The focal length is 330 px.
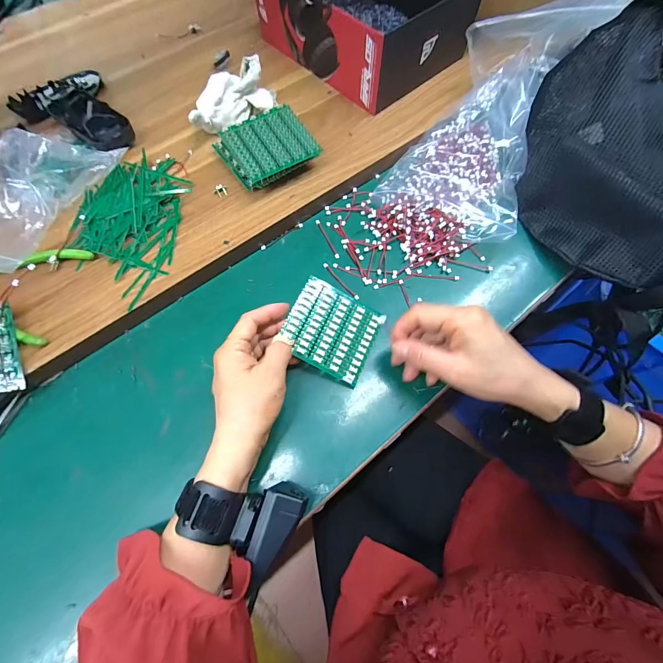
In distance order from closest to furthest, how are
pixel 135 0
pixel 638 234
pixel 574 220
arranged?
pixel 638 234
pixel 574 220
pixel 135 0

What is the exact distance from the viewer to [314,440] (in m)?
0.314

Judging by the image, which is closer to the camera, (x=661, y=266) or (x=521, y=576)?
(x=521, y=576)

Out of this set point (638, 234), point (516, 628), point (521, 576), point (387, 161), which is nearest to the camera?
point (516, 628)

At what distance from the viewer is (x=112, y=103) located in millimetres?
440

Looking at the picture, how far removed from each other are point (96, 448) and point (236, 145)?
1.117 ft

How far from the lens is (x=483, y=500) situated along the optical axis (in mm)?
382

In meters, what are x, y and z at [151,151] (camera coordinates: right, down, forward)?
(-0.219, -0.219, 0.406)

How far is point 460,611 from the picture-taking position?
0.834 ft

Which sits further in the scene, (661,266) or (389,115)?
(389,115)

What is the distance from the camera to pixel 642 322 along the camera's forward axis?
0.348 m

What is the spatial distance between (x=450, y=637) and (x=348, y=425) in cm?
16.8

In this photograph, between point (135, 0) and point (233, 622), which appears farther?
point (135, 0)

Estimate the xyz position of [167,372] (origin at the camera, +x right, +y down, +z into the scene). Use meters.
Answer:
(-0.166, 0.042, 0.337)

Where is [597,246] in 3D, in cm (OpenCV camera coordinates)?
(27.8, -8.8, 34.7)

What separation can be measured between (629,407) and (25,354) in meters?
0.536

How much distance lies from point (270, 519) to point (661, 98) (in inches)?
21.10

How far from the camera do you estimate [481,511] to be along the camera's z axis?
37.4 centimetres

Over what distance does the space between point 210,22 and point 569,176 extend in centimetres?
56.4

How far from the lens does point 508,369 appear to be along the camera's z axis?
0.807ft

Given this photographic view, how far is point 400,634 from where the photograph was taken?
0.254 m

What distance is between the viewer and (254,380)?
257mm

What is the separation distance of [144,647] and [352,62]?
0.573m
